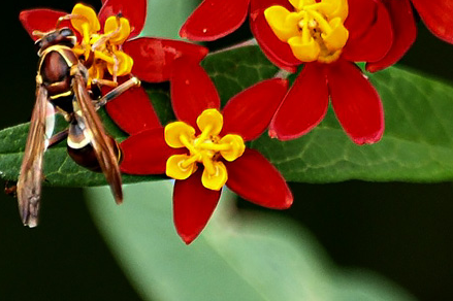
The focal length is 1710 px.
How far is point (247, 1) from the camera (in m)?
0.144
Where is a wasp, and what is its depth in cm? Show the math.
Location: (76, 113)
Endpoints: (33, 227), (72, 31)
Apparent size = sqrt((72 - 33)^2 + (227 - 31)^2) = 200 px
Real size: about 1.6 cm
Depth = focal length * real size / apparent size = 1710 * 1.6 / 200 = 13.7 cm
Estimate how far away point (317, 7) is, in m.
0.138
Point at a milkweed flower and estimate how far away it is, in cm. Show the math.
Location: (209, 148)
Endpoints: (174, 223), (265, 80)
Apparent size = sqrt((265 - 174)^2 + (223 - 80)^2) = 169 px
Real size: about 1.4 cm
Depth = focal length * real size / apparent size = 1710 * 1.4 / 169 = 14.2 cm
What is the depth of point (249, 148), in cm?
14.1
